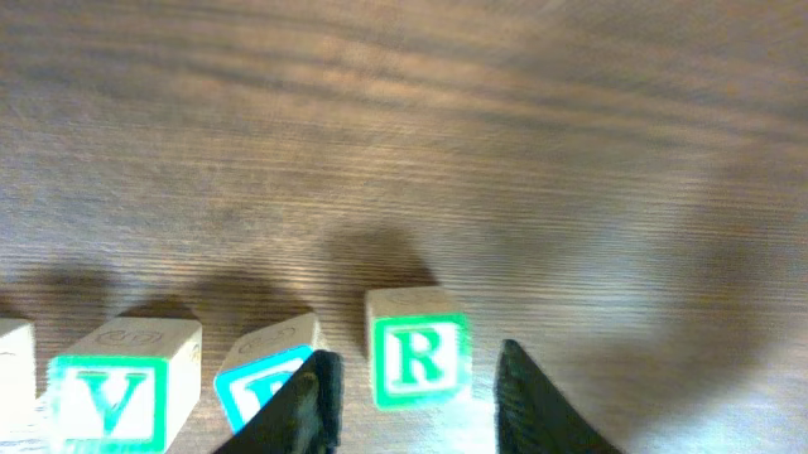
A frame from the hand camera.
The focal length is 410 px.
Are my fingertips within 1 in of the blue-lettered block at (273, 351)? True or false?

false

